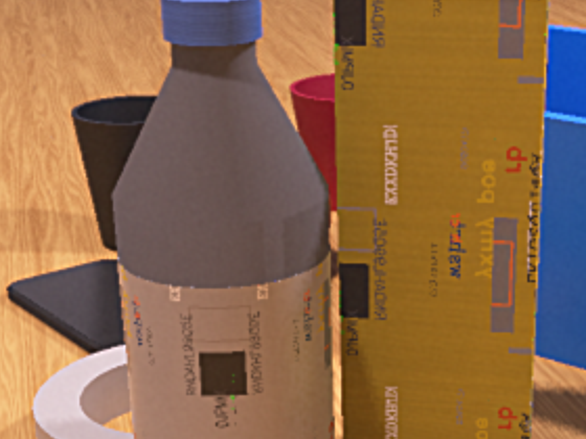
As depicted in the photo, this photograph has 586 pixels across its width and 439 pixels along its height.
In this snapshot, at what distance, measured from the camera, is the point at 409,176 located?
441mm

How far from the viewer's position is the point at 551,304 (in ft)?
2.007

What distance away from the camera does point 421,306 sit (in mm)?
455

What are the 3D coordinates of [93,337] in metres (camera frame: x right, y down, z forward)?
(-0.097, 0.058, 0.645)

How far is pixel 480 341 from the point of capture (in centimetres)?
45.5

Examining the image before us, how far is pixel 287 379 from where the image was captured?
410 millimetres

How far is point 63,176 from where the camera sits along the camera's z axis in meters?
0.936

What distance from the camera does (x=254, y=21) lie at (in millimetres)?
395

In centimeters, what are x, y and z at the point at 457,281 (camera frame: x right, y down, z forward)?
(5.7, 2.1, 45.0)

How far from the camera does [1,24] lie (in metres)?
1.509

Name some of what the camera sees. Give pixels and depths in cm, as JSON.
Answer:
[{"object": "box", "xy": [438, 237], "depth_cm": 44.6}, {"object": "bottle", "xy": [227, 327], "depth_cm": 39.8}]
